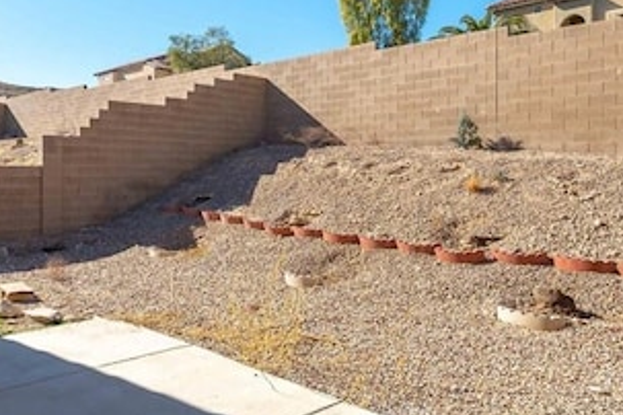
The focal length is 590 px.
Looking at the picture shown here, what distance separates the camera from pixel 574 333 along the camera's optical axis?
567cm

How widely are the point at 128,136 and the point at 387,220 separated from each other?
6235 millimetres

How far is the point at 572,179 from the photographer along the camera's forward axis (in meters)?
8.99

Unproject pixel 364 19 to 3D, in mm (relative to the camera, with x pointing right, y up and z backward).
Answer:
(2803, 10234, -31673)

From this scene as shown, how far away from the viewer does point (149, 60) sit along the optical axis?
128 ft

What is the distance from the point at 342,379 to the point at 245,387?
2.51 ft

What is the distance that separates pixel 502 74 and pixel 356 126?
3471 mm

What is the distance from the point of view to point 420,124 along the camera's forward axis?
1266 centimetres

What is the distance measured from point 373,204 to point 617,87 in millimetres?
4638

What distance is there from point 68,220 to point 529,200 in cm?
835

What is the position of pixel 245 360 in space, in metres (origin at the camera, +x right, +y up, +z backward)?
(-0.58, -1.29, -5.10)

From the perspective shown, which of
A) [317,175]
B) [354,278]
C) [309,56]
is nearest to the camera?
[354,278]

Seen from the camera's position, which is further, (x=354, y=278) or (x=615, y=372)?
(x=354, y=278)

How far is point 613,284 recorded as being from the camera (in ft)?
21.3

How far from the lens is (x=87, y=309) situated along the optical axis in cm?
681

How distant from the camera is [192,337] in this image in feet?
18.9

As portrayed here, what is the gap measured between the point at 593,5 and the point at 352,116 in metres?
14.2

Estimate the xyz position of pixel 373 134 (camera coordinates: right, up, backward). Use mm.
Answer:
(1351, 1680, -13389)

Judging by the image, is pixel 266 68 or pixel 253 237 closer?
pixel 253 237

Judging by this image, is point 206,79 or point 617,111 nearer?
point 617,111

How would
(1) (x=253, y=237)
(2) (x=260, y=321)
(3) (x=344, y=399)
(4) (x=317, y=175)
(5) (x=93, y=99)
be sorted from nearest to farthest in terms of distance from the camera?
(3) (x=344, y=399), (2) (x=260, y=321), (1) (x=253, y=237), (4) (x=317, y=175), (5) (x=93, y=99)

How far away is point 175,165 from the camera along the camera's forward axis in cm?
1338

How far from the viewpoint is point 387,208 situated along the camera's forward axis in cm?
960
